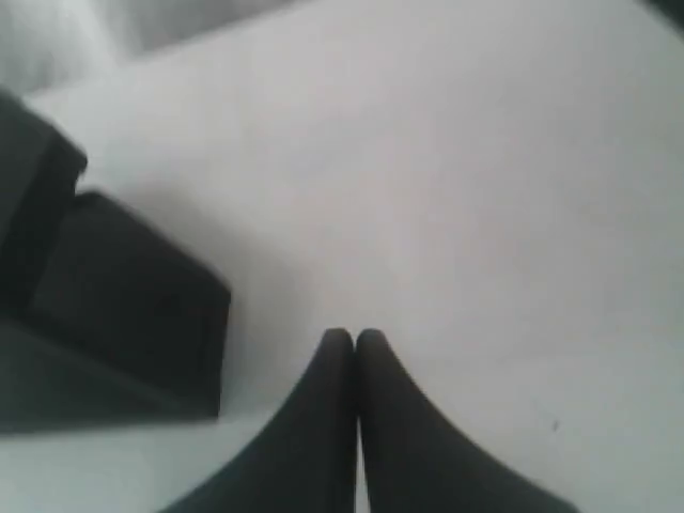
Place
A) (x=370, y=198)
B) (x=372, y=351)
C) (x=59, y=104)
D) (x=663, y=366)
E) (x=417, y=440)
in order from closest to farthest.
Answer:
(x=417, y=440) → (x=372, y=351) → (x=663, y=366) → (x=370, y=198) → (x=59, y=104)

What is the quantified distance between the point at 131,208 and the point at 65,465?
0.630ft

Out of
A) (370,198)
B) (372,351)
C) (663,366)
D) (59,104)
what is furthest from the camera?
(59,104)

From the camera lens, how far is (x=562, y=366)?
278mm

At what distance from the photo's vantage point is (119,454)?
31.1 cm

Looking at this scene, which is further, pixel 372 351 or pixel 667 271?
pixel 667 271

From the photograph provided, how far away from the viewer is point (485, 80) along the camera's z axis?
409 millimetres

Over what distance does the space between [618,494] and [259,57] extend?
0.437 meters

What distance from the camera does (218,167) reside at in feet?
1.402

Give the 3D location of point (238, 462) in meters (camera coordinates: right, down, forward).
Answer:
(-0.013, 0.029, 0.068)

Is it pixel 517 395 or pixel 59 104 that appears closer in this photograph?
pixel 517 395

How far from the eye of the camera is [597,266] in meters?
0.301

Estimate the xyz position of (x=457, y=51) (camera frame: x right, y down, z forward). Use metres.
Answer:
(0.097, -0.150, 0.437)

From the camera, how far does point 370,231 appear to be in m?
0.354

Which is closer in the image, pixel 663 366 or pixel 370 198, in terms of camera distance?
pixel 663 366

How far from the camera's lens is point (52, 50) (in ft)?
1.983

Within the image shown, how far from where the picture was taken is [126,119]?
1.638ft

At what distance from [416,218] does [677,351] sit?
6.32 inches

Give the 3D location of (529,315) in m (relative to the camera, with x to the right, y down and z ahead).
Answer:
(0.106, 0.046, 0.296)

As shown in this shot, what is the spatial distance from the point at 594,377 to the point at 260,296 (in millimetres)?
200

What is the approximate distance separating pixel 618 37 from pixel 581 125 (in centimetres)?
9.6

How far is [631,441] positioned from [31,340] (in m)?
0.266

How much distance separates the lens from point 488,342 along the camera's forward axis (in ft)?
0.964
